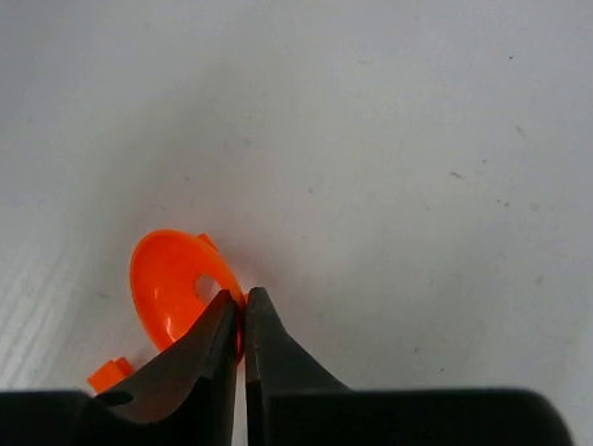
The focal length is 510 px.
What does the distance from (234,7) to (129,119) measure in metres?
0.058

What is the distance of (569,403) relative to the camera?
0.175 meters

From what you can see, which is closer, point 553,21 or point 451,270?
point 451,270

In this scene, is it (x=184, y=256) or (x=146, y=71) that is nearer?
(x=184, y=256)

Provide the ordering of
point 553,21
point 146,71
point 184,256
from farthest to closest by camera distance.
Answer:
point 553,21 → point 146,71 → point 184,256

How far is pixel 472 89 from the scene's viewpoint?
0.194 metres

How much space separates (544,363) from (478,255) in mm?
42

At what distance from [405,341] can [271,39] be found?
117 millimetres

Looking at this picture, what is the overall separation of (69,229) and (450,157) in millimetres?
135

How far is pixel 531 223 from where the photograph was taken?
0.186m

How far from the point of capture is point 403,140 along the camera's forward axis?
0.613 feet

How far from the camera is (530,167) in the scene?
191mm

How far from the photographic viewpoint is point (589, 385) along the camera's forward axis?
0.581ft

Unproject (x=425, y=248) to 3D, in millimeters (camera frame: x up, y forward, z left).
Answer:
(-9, 180, -44)

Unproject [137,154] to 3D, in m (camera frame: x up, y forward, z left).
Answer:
(0.024, 0.174, 0.055)

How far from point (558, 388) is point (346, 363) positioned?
73 millimetres

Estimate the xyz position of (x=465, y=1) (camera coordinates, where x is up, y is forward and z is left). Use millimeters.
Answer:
(85, 202, -65)

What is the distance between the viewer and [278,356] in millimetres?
93

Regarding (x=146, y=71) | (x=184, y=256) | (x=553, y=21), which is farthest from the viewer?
(x=553, y=21)

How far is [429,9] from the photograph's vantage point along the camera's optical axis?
0.653 feet

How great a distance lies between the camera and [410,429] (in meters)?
0.032

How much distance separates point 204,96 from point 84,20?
2.08 inches
